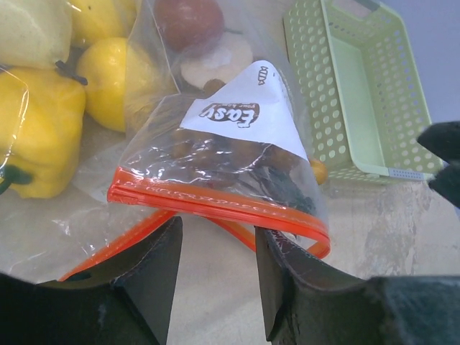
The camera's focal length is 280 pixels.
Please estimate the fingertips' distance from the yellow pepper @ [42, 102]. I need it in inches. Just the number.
5.4
